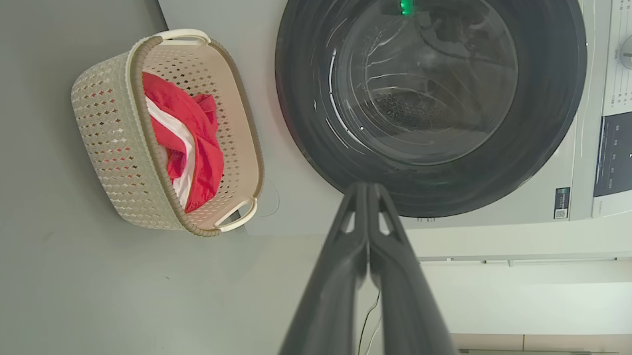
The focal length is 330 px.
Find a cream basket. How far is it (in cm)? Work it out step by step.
Position in the image: (179, 54)
Edges: (93, 165), (249, 113)
Apparent span = √((249 − 93)² + (165 − 113)²) = 164 px
Real span ≈ 22.7 cm
Distance = focal length × real span / apparent span = 330 × 22.7 / 164 = 45.7 cm
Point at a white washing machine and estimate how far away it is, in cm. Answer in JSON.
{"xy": [438, 29], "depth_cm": 49.8}
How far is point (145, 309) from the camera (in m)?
0.473
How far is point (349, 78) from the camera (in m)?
0.537
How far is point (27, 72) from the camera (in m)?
0.359
